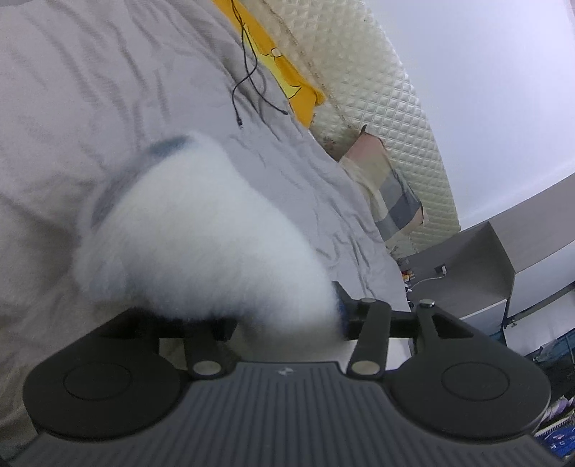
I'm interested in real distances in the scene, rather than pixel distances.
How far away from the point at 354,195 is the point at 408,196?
0.50 m

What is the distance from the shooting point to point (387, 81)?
3.315ft

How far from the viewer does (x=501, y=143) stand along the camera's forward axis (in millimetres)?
1167

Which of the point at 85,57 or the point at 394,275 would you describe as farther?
the point at 394,275

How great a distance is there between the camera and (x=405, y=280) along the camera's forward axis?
1.77 metres

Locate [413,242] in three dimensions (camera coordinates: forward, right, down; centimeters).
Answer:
(158.6, 81.7, 10.7)

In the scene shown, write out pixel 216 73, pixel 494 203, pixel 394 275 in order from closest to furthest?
pixel 216 73 < pixel 394 275 < pixel 494 203

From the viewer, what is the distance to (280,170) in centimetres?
66.7

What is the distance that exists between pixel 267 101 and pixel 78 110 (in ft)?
1.77

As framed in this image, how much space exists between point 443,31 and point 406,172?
2.548ft

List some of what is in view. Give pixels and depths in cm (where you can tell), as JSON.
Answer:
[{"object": "wrinkled grey bed sheet", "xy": [90, 83], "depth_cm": 23.9}, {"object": "blue-grey trim band", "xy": [124, 184]}]

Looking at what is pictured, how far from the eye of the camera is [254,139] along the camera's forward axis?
0.61 metres

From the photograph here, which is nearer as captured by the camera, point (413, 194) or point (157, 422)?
point (157, 422)

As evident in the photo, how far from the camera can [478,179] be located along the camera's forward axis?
1.36m

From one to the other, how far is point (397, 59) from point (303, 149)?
2.231 ft

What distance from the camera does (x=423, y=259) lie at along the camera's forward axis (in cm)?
173.5

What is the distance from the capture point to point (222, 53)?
567 mm

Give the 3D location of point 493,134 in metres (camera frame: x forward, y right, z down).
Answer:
(1.142, 1.205, -0.527)
